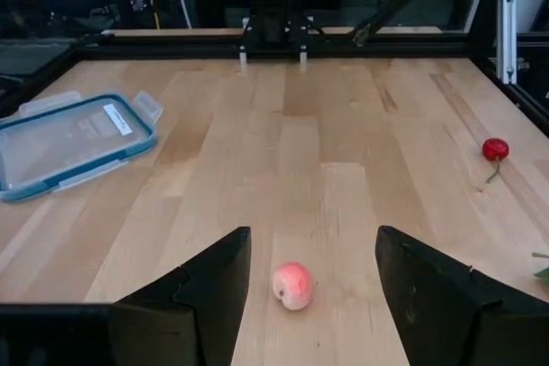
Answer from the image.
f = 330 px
How should I move — left/right, up/down — so the gripper aims at the small pink fruit @ <293, 276>, in centimeters? Count right and down as positive. -0.5, +8.2
Please say if the blue-rimmed lid @ <51, 148> is on the left or right of the tool. left
What is the depth gap between the gripper fingertips and the small pink fruit @ <293, 276>, along the approach direction only, in centimeters? 10.0
With 22 cm more along my pointing direction, would I still be short of the blue-rimmed lid @ <51, 148>? Yes.
